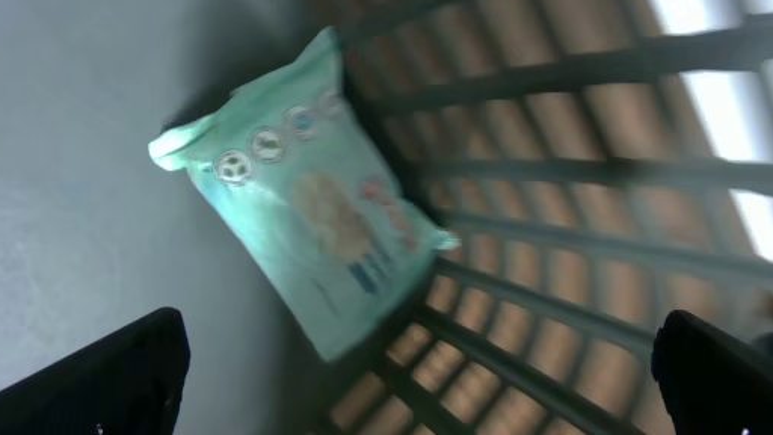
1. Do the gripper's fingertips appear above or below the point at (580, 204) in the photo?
Below.
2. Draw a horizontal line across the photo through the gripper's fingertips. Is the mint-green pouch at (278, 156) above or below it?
Above.
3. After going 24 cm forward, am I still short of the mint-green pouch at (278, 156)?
No.
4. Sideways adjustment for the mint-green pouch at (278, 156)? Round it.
Left 5 cm.
